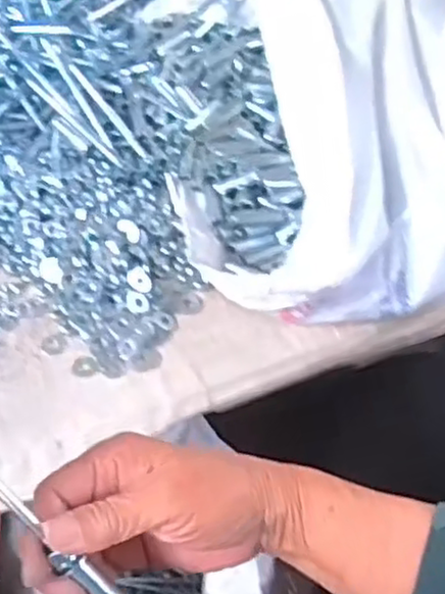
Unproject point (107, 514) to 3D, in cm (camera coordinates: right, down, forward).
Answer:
(-5.3, 10.1, 32.3)

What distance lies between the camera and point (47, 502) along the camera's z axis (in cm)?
33.1

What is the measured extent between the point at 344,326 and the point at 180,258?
0.490ft

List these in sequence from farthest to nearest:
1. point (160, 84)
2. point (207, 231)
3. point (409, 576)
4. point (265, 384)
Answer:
point (160, 84) > point (207, 231) > point (265, 384) > point (409, 576)

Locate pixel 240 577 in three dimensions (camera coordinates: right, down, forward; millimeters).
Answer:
(15, 229, 563)

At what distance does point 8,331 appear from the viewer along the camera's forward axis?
0.561m

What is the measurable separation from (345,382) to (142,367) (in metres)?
0.255

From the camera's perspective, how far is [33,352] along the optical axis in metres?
0.551

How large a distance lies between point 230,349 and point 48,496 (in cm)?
25.4

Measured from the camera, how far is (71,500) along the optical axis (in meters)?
0.336

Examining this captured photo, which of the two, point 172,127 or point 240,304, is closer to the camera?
point 240,304

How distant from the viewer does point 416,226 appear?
0.579m

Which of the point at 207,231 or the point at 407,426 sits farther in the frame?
the point at 407,426

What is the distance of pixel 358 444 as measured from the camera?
0.706 m

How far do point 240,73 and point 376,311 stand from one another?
0.253m

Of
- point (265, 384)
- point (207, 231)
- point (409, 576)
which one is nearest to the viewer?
point (409, 576)

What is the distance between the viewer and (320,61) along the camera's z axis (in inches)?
24.38

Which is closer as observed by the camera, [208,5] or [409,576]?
[409,576]

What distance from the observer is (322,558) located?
0.351 metres

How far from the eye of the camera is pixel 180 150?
643 mm

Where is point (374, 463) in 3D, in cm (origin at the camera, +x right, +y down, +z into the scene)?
(15.1, 16.7, 69.6)

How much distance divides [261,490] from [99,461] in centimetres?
8.2

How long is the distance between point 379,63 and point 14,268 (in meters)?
0.355
